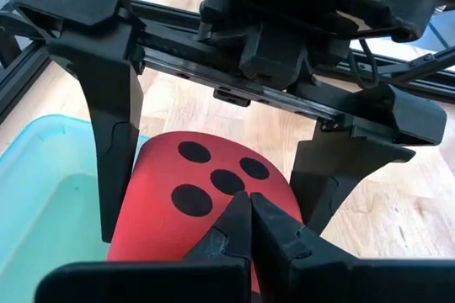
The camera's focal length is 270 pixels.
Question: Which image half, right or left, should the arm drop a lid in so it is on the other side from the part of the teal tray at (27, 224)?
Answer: Right

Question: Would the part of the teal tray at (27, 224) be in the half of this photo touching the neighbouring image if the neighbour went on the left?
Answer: Yes

